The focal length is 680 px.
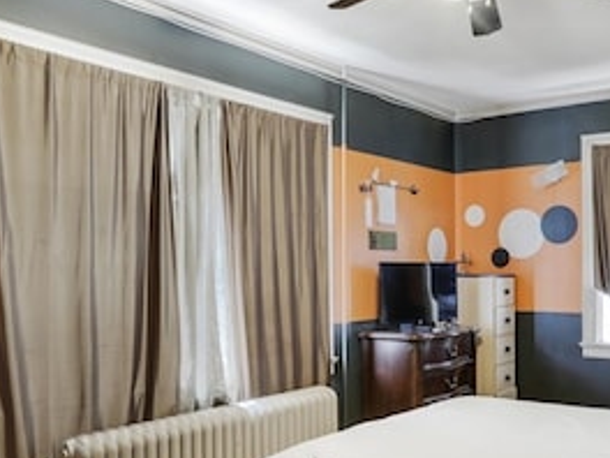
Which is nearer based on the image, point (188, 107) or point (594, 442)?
point (594, 442)

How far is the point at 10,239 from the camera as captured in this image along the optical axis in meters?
3.01

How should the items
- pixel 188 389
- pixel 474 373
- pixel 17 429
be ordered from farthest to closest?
pixel 474 373
pixel 188 389
pixel 17 429

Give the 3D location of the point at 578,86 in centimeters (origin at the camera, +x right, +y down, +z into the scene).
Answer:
(213, -109, 514)

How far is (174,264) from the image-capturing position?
3.56 metres

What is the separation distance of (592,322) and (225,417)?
3091mm

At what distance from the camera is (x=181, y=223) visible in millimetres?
3663

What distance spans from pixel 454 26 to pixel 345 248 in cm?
163

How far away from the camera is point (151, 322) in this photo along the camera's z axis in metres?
3.49

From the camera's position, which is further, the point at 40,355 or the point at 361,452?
the point at 40,355

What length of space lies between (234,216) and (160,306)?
720 millimetres

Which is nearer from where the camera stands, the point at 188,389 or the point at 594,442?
the point at 594,442

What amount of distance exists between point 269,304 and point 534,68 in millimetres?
2470

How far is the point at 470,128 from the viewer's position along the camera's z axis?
590cm

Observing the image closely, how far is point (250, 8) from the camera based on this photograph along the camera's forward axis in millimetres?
3767

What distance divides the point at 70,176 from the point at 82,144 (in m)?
0.16

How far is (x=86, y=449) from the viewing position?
299 cm

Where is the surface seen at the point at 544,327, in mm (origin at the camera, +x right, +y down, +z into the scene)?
(1972, 811, 5349)

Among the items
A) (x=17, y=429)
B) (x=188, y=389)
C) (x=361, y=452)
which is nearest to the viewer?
(x=361, y=452)

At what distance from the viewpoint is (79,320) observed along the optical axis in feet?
10.5

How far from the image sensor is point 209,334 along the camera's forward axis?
3746 millimetres

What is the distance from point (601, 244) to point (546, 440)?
2.91 m

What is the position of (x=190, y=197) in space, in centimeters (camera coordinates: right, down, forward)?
(-59, -15, 372)
